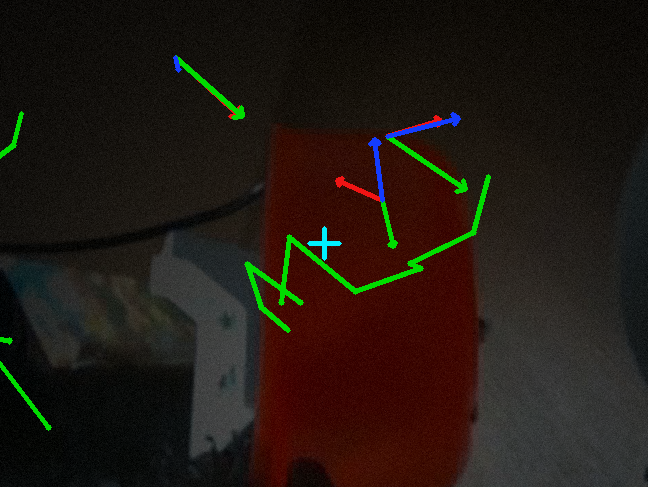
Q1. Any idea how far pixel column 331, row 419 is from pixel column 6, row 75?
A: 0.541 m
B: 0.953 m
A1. B: 0.953 m

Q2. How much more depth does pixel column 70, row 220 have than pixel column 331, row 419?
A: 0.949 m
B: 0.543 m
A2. A: 0.949 m

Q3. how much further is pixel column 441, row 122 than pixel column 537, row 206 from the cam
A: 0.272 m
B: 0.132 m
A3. B: 0.132 m

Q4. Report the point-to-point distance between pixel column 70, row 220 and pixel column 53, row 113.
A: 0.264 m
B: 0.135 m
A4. B: 0.135 m

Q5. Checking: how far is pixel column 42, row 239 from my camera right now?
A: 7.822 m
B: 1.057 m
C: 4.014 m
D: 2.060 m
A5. B: 1.057 m

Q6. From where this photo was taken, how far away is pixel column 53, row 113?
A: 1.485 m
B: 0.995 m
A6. B: 0.995 m

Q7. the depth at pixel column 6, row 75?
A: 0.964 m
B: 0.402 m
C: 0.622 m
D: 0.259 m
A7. A: 0.964 m

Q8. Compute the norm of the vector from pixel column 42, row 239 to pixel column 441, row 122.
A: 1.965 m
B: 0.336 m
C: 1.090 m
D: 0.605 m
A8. D: 0.605 m

